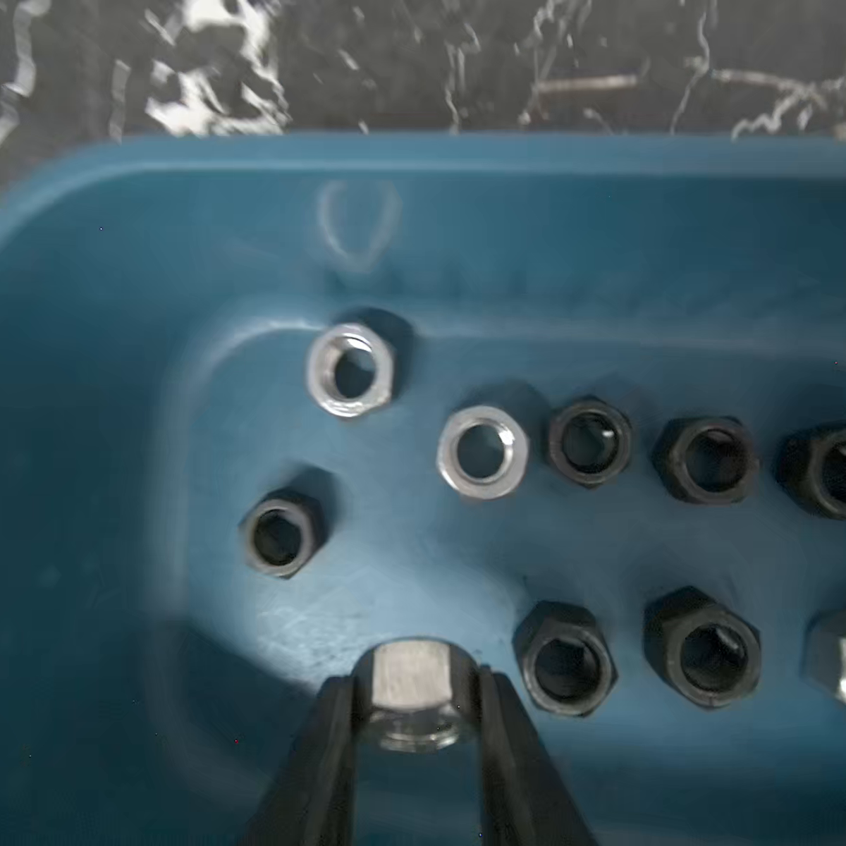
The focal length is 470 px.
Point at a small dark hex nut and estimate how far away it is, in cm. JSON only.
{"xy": [702, 647], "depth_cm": 12.9}
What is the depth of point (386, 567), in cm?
14.0
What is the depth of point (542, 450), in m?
0.135
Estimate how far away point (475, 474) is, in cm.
13.7
